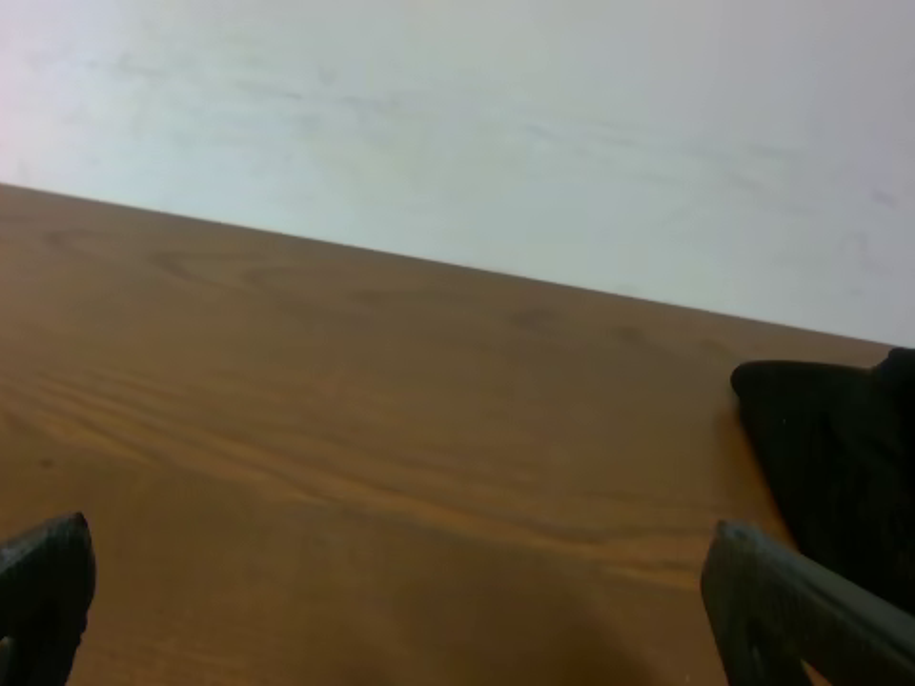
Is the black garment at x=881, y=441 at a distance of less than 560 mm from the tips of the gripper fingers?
Yes

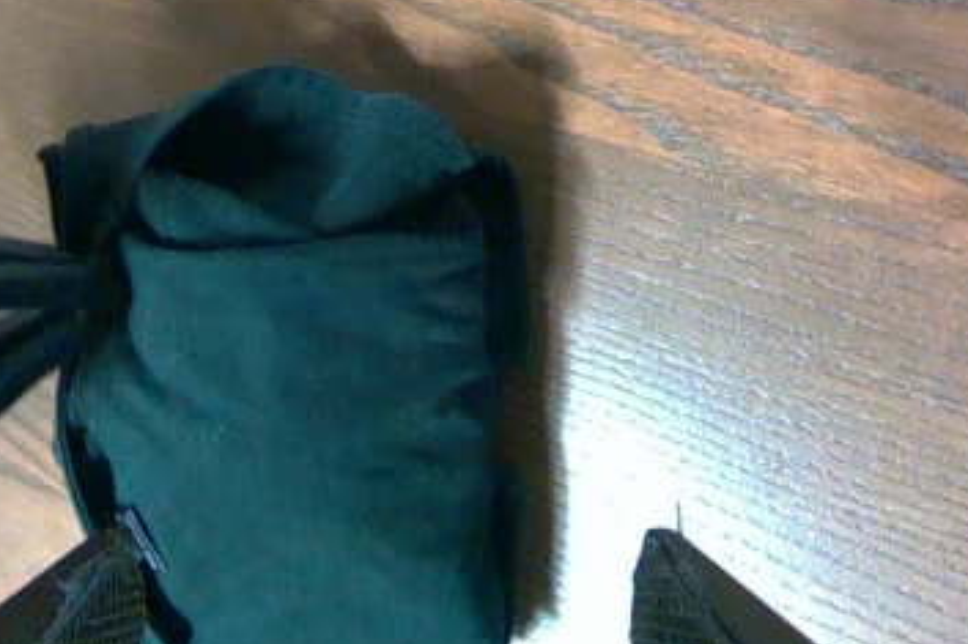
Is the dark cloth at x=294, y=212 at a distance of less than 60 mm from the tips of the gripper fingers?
No

